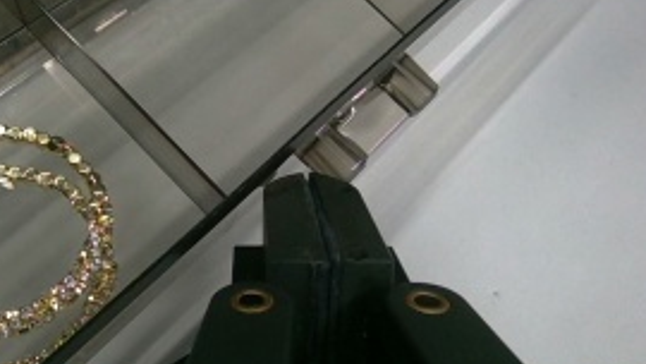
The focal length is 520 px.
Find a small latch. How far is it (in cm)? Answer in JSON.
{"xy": [340, 152], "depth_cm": 14.0}
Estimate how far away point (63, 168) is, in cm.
12.9
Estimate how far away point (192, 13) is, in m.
0.166
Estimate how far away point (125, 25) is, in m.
0.162
